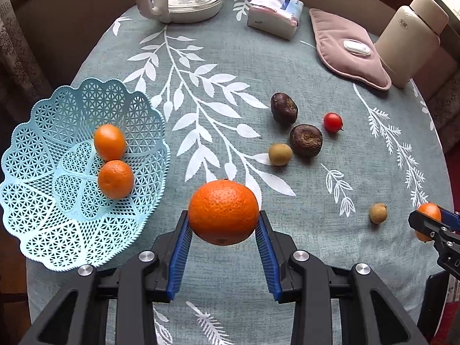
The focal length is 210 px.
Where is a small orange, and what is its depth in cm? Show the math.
Location: (223, 209)
Edges: (188, 212), (258, 212)
Size in pixels = 258 − 188 = 70 px
Real size ≈ 3.6 cm
Distance = focal length × real size / size in pixels = 210 × 3.6 / 70 = 10.8 cm
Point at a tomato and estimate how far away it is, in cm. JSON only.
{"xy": [333, 123], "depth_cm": 25.2}
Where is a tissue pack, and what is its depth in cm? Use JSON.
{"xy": [274, 12], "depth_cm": 29.9}
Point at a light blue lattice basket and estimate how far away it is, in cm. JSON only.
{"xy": [64, 223], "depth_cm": 18.0}
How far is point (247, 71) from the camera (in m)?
0.29
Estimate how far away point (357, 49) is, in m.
0.30
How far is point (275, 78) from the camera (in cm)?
29.1
